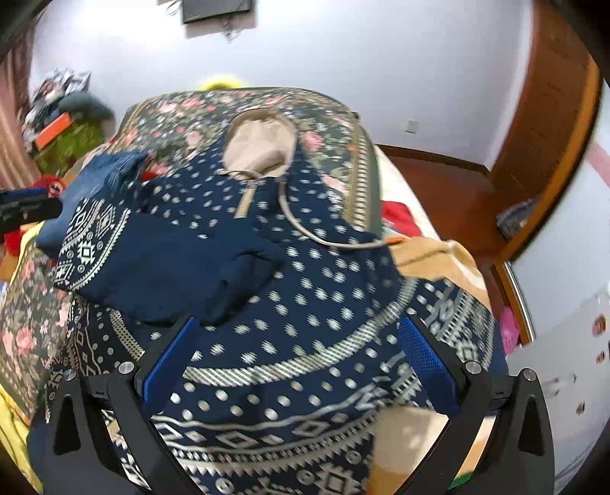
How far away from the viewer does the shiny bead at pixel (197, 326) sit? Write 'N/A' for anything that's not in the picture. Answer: N/A
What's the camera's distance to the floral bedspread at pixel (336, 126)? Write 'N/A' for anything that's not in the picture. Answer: The floral bedspread at pixel (336, 126) sits 50.9 cm from the camera.
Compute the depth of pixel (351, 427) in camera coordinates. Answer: In this image, the depth of pixel (351, 427) is roughly 15.2 cm.
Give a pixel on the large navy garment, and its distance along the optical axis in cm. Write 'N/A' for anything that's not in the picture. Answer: (305, 289), 24.8 cm
